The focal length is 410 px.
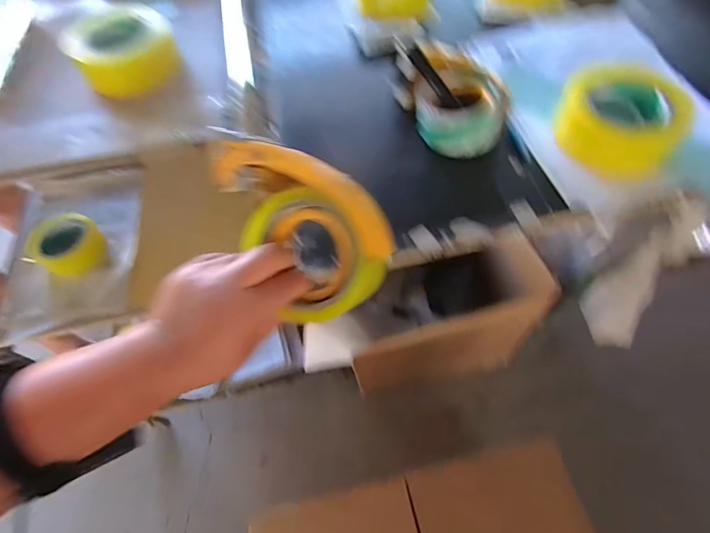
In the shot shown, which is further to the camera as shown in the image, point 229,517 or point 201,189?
point 229,517

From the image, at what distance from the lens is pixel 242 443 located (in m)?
1.117

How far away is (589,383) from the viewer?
110.4cm

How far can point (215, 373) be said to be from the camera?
0.954 feet

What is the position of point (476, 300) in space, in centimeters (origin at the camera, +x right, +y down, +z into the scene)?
(32.2, 8.9, 108.1)

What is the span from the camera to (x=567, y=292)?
0.859 meters

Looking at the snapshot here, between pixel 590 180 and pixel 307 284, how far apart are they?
0.335 metres

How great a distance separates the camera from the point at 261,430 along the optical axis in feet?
3.697

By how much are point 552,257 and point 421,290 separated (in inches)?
14.83

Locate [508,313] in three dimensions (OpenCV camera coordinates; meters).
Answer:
(0.320, 0.099, 0.853)

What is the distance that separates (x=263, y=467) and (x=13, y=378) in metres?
0.965

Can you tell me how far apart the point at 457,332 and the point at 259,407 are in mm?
600

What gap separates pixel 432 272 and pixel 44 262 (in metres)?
0.881

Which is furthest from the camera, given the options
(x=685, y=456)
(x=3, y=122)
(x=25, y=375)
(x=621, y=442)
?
(x=621, y=442)

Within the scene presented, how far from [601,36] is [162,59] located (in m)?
0.590

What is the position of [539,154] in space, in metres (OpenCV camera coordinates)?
(0.211, -0.128, 0.468)

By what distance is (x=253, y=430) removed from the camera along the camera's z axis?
3.701 ft

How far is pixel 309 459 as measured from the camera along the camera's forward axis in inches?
42.39

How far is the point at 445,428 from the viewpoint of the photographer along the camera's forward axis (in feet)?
3.628

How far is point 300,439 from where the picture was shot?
3.616ft

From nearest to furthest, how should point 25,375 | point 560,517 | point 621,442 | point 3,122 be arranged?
point 25,375 → point 3,122 → point 560,517 → point 621,442

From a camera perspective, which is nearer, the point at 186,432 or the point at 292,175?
the point at 292,175

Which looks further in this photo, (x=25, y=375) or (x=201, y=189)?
(x=201, y=189)
